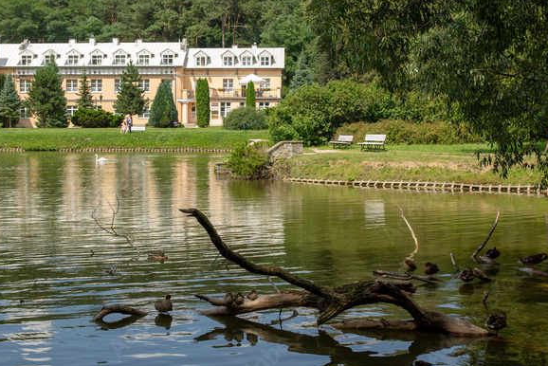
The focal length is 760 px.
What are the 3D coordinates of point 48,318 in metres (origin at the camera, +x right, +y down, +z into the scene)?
(-3.11, 1.87, 10.25)

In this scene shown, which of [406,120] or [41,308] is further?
[406,120]

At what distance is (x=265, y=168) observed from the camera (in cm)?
3596

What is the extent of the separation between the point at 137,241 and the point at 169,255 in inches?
77.7

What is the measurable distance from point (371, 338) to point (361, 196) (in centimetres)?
1852

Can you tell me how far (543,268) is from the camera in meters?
14.6

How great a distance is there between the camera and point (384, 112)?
49.9 m

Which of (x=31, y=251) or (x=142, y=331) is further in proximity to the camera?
(x=31, y=251)

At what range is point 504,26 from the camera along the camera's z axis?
12063mm

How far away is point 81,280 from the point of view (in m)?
12.7

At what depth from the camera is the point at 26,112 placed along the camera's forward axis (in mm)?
74938

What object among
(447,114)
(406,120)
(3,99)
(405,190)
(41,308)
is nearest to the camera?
(41,308)

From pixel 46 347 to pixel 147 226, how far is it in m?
10.6

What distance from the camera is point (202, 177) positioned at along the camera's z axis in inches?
1391

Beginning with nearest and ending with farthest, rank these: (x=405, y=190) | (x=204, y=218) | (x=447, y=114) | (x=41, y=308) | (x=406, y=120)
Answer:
(x=204, y=218), (x=41, y=308), (x=447, y=114), (x=405, y=190), (x=406, y=120)

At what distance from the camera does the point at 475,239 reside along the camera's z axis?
1796cm

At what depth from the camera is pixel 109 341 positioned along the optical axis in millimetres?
9390

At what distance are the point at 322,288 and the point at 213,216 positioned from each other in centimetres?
1184

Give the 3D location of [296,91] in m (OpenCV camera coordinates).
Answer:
(1.40, -5.84, 48.43)

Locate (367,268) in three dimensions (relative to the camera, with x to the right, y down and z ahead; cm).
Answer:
(170, 157, 1404)

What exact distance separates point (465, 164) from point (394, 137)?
1563cm

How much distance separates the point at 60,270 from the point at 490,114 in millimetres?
7839
